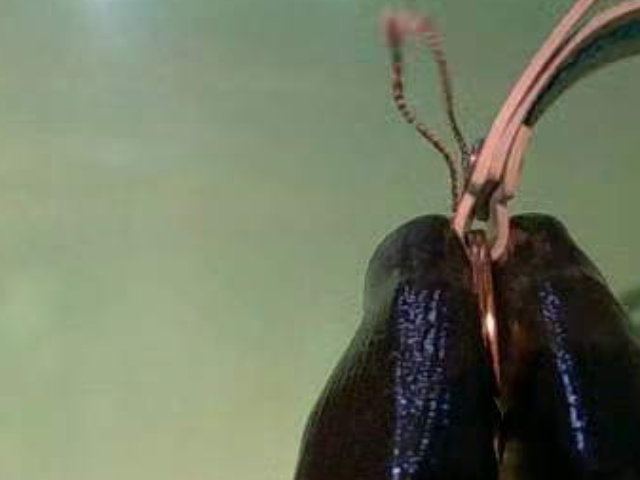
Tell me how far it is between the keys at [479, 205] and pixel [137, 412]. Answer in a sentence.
The distance of the keys at [479, 205] from pixel [137, 412] is about 14.8 centimetres.

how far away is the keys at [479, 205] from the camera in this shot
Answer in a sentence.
Seen from the camera, the keys at [479, 205] lie at a depth of 9.2 centimetres.

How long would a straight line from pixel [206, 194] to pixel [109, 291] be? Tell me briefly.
The 3D distance between pixel [206, 194] and pixel [109, 291] comes to 4.5 centimetres.

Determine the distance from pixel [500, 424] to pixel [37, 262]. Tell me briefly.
Pixel [500, 424] and pixel [37, 262] are 20.5 centimetres apart.

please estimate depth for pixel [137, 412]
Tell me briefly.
The scene depth at pixel [137, 412] is 21.4 centimetres.

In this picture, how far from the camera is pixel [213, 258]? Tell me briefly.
From the lens, pixel [213, 258] is about 24.6 centimetres away.

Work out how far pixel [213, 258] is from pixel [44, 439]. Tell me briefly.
The estimated distance from pixel [44, 439] to pixel [213, 258] is 6.9 centimetres.

